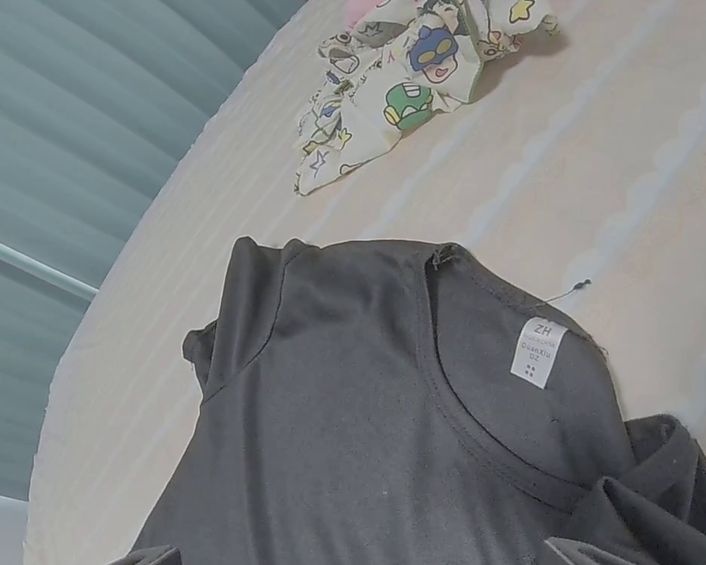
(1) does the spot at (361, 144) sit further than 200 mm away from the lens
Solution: yep
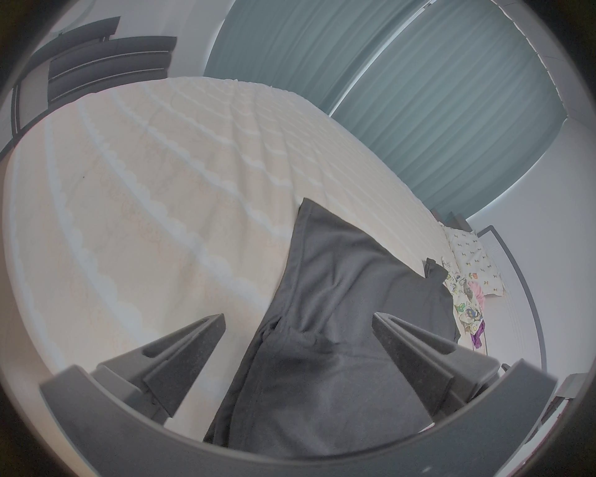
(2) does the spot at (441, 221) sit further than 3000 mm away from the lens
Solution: nope
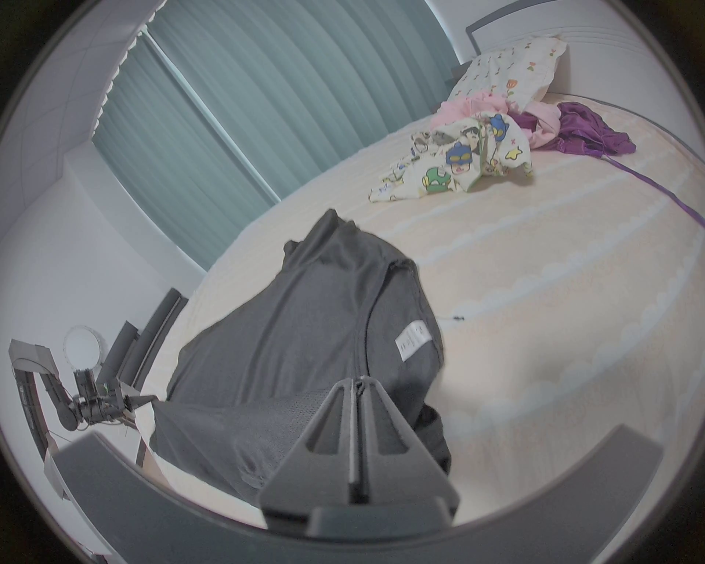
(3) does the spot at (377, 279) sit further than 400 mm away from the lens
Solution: nope
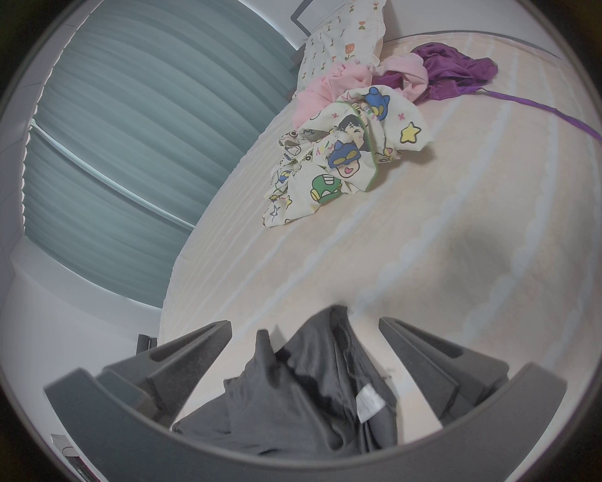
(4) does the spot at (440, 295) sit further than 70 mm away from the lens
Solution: yep
